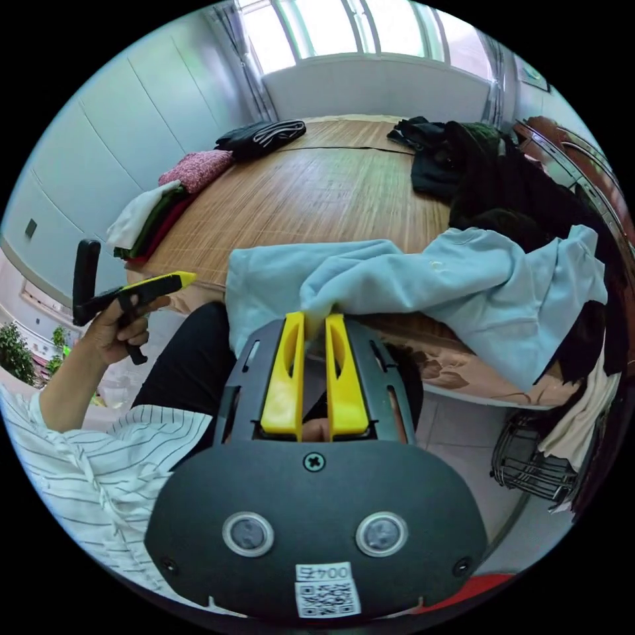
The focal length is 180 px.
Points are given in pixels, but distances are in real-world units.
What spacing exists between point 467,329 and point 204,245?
29.44 inches

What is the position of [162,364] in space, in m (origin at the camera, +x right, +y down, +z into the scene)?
(-0.347, 0.093, 0.318)

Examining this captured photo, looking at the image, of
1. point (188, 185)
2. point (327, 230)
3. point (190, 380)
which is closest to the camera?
point (190, 380)

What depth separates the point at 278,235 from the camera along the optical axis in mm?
462

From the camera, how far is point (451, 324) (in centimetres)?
27.7

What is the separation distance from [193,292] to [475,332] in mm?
686

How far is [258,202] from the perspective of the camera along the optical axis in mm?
553

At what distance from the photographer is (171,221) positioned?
674 millimetres

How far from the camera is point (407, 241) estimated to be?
387 mm

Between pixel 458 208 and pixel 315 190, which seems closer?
pixel 458 208

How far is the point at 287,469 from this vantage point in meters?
0.044

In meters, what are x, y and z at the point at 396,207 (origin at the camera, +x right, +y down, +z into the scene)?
(0.220, -0.324, 0.434)

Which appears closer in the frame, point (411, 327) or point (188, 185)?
point (411, 327)

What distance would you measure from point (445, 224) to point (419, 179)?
22.0 centimetres

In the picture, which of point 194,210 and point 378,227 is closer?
point 378,227

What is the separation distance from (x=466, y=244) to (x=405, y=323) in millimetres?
229

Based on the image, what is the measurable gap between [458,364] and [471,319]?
0.127 m

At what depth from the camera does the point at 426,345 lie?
324 millimetres

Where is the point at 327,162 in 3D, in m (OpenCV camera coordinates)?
(0.039, -0.650, 0.585)

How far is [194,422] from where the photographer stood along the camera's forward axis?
261 mm

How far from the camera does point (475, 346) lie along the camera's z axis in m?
0.250

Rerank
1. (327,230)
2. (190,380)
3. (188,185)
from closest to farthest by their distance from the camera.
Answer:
(190,380) → (327,230) → (188,185)

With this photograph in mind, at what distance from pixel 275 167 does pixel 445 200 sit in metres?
0.707
